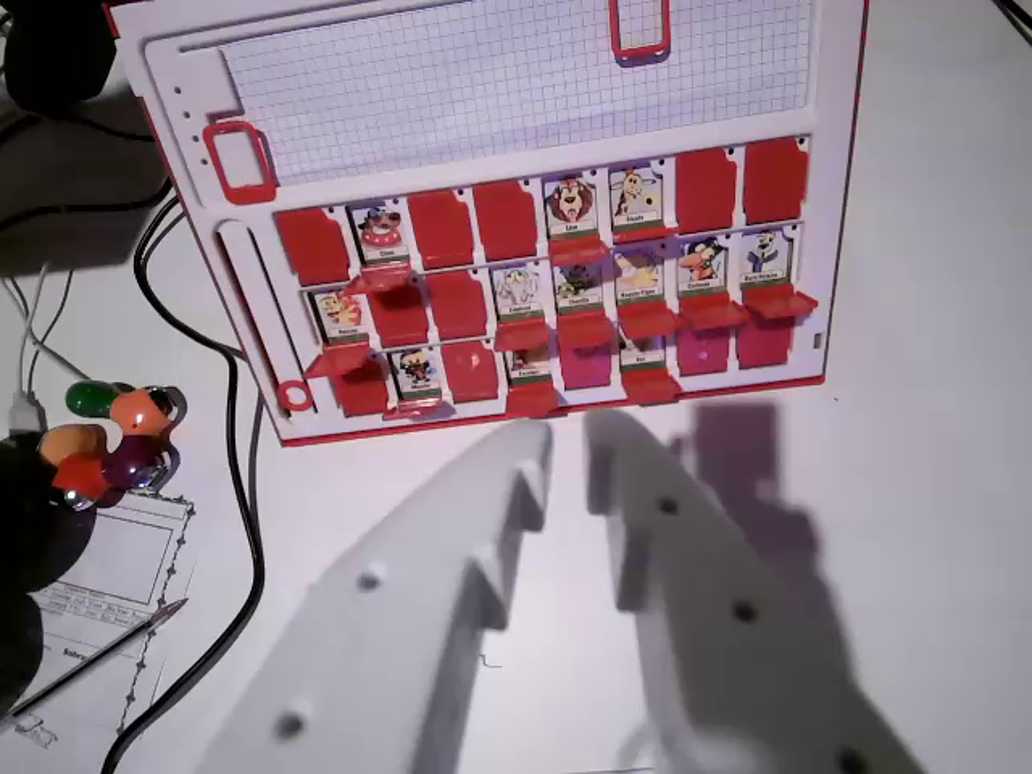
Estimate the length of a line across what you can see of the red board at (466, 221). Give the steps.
Physical span ≈ 30.5 cm
Opposite edges: (191, 221), (840, 221)
Span in the image = 840 − 191 = 649 px
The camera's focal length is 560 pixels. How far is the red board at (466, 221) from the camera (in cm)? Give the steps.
Distance = focal length × physical span ÷ span in the image = 560 × 30.5 ÷ 649 = 26.3 cm
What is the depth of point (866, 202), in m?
0.344
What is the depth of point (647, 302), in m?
0.287
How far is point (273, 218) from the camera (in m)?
0.262
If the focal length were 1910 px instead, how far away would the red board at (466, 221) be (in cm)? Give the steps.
Distance = focal length × physical span ÷ span in the image = 1910 × 30.5 ÷ 649 = 89.8 cm
